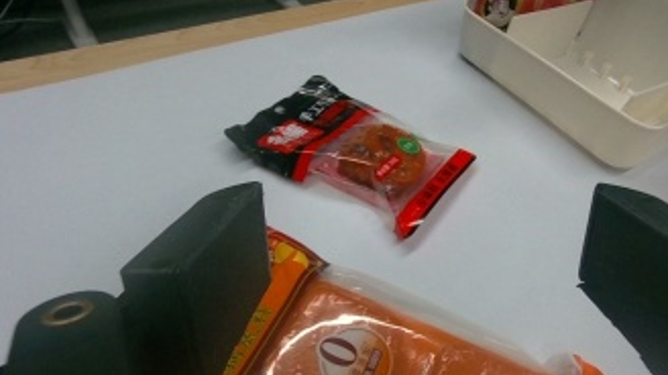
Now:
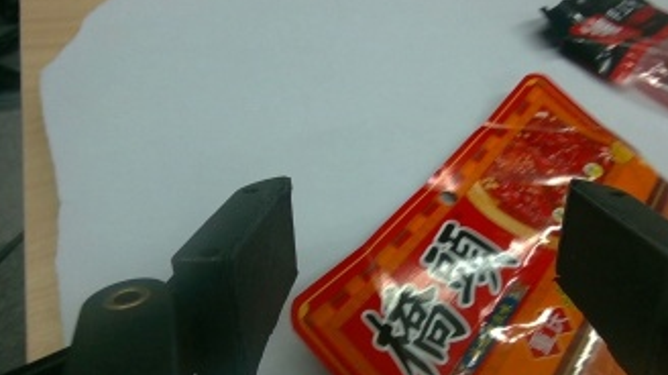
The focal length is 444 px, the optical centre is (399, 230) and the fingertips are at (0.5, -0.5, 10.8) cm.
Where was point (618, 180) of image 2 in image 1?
[272, 281]
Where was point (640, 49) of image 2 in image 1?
[308, 153]
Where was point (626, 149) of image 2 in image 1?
[287, 248]
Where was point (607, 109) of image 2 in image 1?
[292, 206]
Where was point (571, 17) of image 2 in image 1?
[265, 128]
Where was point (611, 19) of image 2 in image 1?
[303, 121]
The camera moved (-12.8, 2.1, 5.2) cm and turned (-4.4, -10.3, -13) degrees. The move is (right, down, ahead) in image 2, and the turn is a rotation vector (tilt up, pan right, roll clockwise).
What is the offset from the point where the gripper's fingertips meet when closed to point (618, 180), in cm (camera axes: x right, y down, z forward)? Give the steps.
Match in image 1: (272, 281)
Lens distortion: small
With the camera's turn undone = (272, 281) rotated by (4.4, 10.3, 13) degrees = (351, 226)
Shift in x = 351 − 618 = -267 px
Pixels from centre = 351 − 399 = -48 px
Depth = (focal length × move right − pixels from centre × move ahead) / shift = (444 × (-12.8) − (-48) × 5.2) / (-267) = (-5683.2 − (-249.6)) / (-267) = -5433.6 / (-267) = 20.4 cm
Right of the camera = (x − centre x) × depth / focal length = (618 − 399) × 20.4 / 444 = 10.1 cm
Down from the camera = (y − centre y) × depth / focal length = (180 − 230) × 20.4 / 444 = -2.3 cm
Offset = (right, down, depth) − fingertips = (10.1, -2.3, 20.4) − (0.5, -0.5, 10.8) = (9.6, -1.8, 9.6) cm
Would the fingertips close on that exact spot? no
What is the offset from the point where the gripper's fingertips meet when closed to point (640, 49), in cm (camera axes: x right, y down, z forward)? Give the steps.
Match in image 1: (308, 153)
Lens distortion: small
With the camera's turn undone = (308, 153) rotated by (4.4, 10.3, 13) degrees = (411, 109)
Shift in x = 411 − 640 = -229 px
Pixels from centre = 411 − 399 = 12 px
Depth = (focal length × move right − pixels from centre × move ahead) / shift = (444 × (-12.8) − 12 × 5.2) / (-229) = (-5683.2 − 62.4) / (-229) = -5745.6 / (-229) = 25.1 cm
Right of the camera ≈ 13.8 cm
Down from the camera ≈ -10.3 cm
Offset = (right, down, depth) − fingertips = (13.8, -10.3, 25.1) − (0.5, -0.5, 10.8) = (13.3, -9.8, 14.3) cm
Would the fingertips close on that exact spot? no
